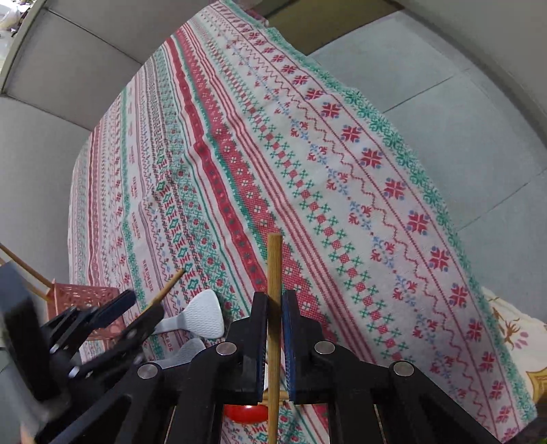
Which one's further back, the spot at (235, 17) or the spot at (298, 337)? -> spot at (235, 17)
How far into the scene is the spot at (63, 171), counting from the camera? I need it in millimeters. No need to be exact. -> 671
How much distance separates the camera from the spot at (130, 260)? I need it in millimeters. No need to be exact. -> 294
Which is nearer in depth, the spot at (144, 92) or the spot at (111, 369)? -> spot at (111, 369)
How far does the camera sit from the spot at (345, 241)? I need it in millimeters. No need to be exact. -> 174
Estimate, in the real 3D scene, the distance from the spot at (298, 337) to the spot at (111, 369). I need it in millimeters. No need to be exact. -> 163
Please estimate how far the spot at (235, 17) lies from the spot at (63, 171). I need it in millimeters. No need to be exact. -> 811
